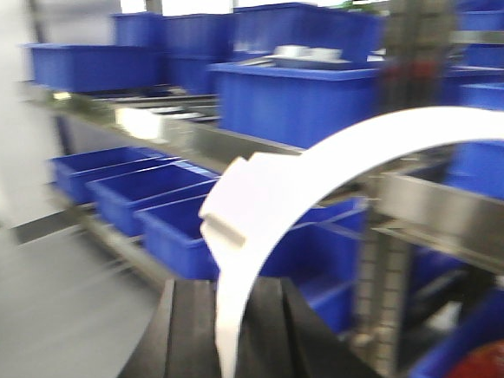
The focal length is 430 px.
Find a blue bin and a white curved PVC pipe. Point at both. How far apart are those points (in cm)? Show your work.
Blue bin: pixel (297, 107), depth ≈ 86.6 cm
White curved PVC pipe: pixel (265, 191), depth ≈ 11.3 cm
Difference across the image ≈ 21.4 cm
Depth difference = 86.6 − 11.3 = 75.3 cm
Total distance = √(difference across the image² + depth difference²) = √(21.4² + 75.3²) = 78.3 cm
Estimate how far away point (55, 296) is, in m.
2.034
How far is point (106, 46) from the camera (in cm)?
176.3
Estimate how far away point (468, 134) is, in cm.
11.6
